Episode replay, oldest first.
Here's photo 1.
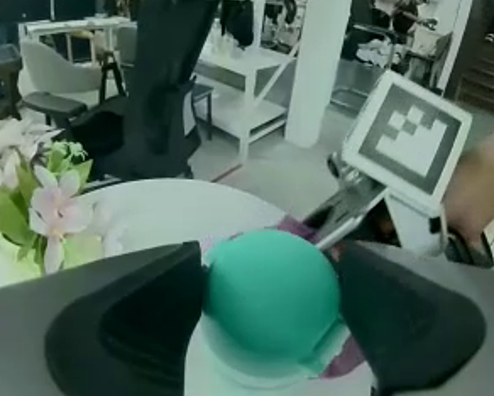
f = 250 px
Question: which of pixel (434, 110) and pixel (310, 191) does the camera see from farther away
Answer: Pixel (310, 191).

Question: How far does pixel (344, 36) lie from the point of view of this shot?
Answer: 4.7 feet.

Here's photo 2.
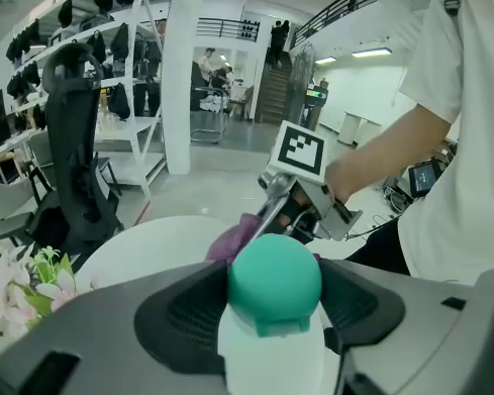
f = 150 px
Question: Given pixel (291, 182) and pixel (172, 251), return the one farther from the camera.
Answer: Pixel (172, 251).

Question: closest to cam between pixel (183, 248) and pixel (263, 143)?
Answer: Pixel (183, 248).

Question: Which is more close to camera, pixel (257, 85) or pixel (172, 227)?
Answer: Pixel (172, 227).

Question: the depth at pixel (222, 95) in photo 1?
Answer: 6.6 feet.

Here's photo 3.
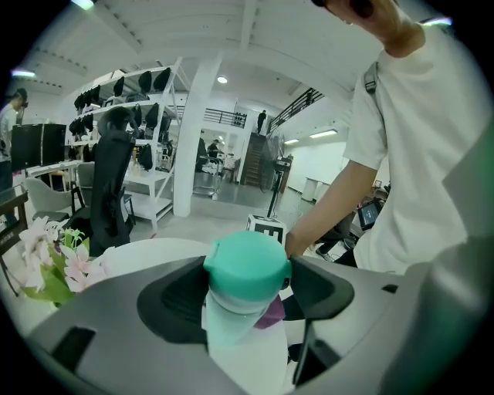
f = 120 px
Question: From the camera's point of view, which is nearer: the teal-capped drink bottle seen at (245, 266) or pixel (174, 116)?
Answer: The teal-capped drink bottle seen at (245, 266).

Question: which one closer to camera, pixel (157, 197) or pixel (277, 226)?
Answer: Pixel (277, 226).

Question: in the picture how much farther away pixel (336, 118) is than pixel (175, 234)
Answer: 4.0 feet.

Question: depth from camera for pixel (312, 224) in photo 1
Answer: 0.7 feet.

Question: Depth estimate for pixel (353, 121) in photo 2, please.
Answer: 9.4 feet.

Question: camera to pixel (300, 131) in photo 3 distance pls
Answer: 13.4 feet.

